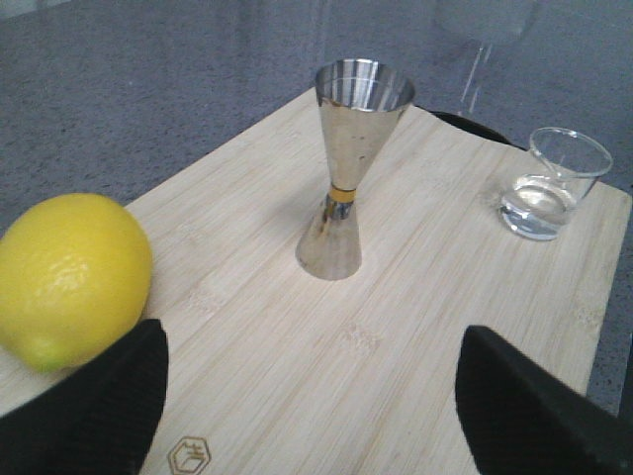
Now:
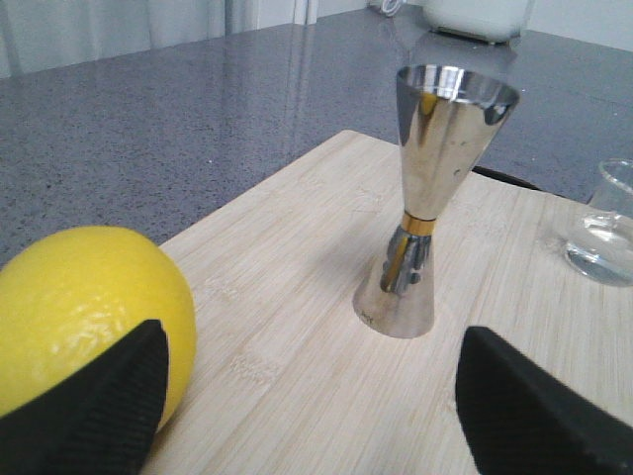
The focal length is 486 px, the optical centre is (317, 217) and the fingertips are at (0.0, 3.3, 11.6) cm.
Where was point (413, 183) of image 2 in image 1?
[332, 162]
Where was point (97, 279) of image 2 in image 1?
[69, 242]
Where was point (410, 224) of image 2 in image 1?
[334, 193]
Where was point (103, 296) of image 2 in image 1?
[71, 256]
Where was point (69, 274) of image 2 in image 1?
[50, 238]
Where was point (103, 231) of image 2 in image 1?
[80, 198]
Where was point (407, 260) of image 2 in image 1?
[333, 220]
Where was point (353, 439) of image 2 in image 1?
[268, 354]
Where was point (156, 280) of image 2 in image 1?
[116, 240]
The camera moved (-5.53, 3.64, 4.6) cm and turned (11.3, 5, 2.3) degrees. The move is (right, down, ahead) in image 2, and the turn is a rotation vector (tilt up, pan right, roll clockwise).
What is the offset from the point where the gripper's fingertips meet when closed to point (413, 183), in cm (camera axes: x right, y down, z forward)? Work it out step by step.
Match in image 1: (332, 162)
Lens distortion: small
Without the rotation = (332, 162) rotated by (-11.3, -5, -2.3) degrees = (289, 259)
Shift in x = 289 − 413 = -124 px
Pixels from centre = 289 − 317 = -28 px
Depth = (focal length × move right − pixels from centre × move ahead) / shift = (486 × (-5.53) − (-28) × 4.6) / (-124) = (-2687.58 − (-128.8)) / (-124) = -2558.78 / (-124) = 20.6 cm
Right of the camera = (x − centre x) × depth / focal length = (413 − 317) × 20.6 / 486 = 4.1 cm
Down from the camera = (y − centre y) × depth / focal length = (183 − 217) × 20.6 / 486 = -1.4 cm
Offset = (right, down, depth) − fingertips = (4.1, -1.4, 20.6) − (0.0, 3.3, 11.6) = (4.1, -4.7, 9.0) cm
If I closed now, would that point be between the fingertips? no
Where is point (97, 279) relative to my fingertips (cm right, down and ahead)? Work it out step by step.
Match in image 1: (69, 242)
Lens distortion: small
Without the rotation = (69, 242) rotated by (-11.3, -5, -2.3) degrees = (7, 356)
Shift in x = 7 − 97 = -90 px
Pixels from centre = 7 − 317 = -310 px
Depth = (focal length × move right − pixels from centre × move ahead) / shift = (486 × (-5.53) − (-310) × 4.6) / (-90) = (-2687.58 − (-1426)) / (-90) = -1261.58 / (-90) = 14.0 cm
Right of the camera = (x − centre x) × depth / focal length = (97 − 317) × 14.0 / 486 = -6.3 cm
Down from the camera = (y − centre y) × depth / focal length = (279 − 217) × 14.0 / 486 = 1.8 cm
Offset = (right, down, depth) − fingertips = (-6.3, 1.8, 14.0) − (0.0, 3.3, 11.6) = (-6.3, -1.5, 2.4) cm
If I closed now, would that point be between the fingertips? no
